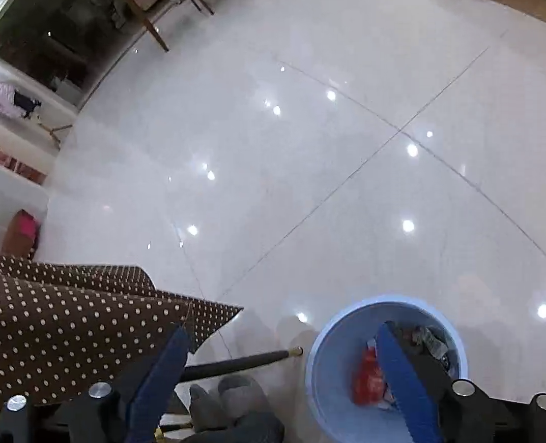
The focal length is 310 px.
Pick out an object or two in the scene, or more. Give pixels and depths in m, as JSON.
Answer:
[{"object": "red packet", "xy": [368, 382], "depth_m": 0.555}, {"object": "bin", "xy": [332, 420], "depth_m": 0.476}]

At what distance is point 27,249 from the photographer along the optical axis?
2583mm

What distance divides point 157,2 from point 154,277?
4558mm

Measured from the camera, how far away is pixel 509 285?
0.567 meters

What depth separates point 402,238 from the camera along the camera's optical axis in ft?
2.508

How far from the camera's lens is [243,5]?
2036 millimetres

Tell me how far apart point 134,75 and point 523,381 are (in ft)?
11.707

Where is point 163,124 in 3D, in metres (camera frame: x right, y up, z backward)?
(-0.666, 0.602, -1.786)

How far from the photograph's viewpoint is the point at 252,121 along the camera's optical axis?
4.245 feet

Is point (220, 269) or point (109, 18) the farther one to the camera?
point (109, 18)

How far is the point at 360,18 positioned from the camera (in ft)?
4.038

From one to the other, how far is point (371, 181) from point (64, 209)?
2656mm

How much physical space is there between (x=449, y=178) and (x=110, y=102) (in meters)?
3.235

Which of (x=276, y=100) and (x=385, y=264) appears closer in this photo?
(x=385, y=264)

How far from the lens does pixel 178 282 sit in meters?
1.157

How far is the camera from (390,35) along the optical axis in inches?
42.59

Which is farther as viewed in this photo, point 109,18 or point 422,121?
point 109,18

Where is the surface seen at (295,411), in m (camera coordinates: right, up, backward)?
(0.059, -0.501, -0.722)
